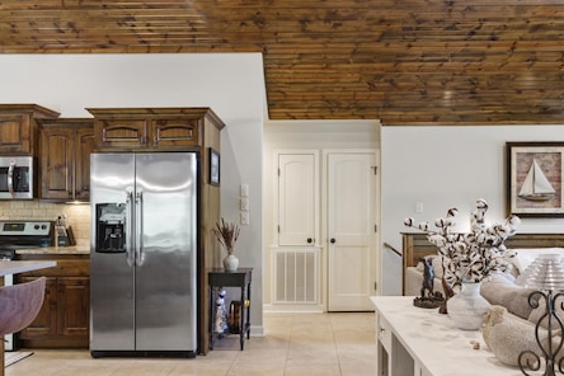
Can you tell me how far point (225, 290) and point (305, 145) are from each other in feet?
7.79

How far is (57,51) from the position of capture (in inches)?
208

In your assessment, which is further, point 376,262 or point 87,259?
point 376,262

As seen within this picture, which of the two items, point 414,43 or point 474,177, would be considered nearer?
point 414,43

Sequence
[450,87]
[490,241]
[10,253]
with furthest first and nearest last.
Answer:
1. [450,87]
2. [10,253]
3. [490,241]

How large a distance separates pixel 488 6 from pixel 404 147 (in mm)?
2073

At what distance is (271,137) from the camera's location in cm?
654

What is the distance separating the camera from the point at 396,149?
6254 mm

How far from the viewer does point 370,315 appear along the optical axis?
6171 mm

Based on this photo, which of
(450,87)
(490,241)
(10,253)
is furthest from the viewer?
(450,87)

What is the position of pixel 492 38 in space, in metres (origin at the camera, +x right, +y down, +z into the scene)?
(2.10, -1.49, 4.95)

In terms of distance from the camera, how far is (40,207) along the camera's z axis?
528 centimetres

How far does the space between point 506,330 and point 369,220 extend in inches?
191

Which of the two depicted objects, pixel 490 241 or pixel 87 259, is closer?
pixel 490 241

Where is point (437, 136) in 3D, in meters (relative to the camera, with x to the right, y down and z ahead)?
(1.96, -0.64, 6.22)

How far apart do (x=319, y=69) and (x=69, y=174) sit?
282 centimetres

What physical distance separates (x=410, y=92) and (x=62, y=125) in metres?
3.78

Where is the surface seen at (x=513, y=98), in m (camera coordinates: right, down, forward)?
(2.72, -1.05, 5.80)

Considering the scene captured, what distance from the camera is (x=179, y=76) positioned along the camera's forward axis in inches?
208

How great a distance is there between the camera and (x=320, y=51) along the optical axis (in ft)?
17.0

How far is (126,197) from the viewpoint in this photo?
4.35m

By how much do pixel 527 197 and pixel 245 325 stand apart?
3.80 meters

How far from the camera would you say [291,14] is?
15.4 ft
